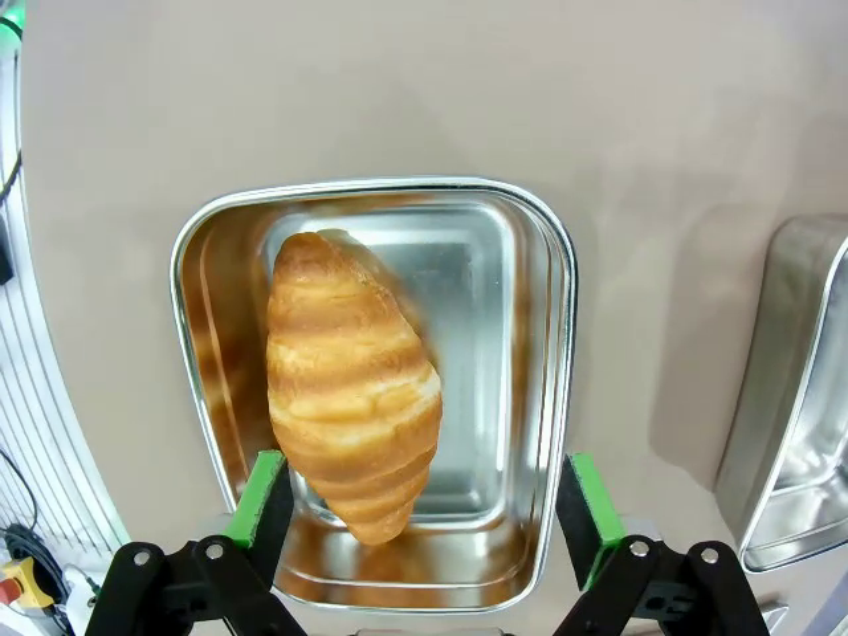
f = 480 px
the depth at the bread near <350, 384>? Approx. 167 mm
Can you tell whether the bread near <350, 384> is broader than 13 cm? No
